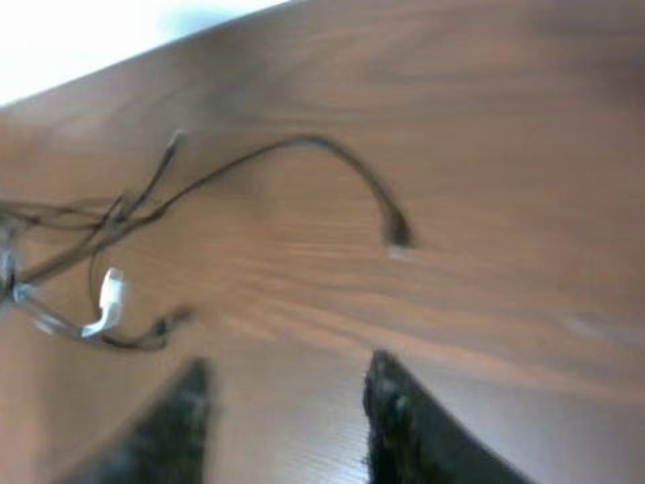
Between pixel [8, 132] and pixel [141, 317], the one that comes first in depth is pixel [141, 317].
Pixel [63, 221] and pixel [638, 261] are 695mm apart.
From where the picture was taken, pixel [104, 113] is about 642mm away.
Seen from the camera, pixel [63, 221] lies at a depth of 641mm.
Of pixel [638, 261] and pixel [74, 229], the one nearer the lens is pixel [638, 261].
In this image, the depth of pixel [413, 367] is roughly 335mm.
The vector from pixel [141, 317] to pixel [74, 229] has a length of 222mm.
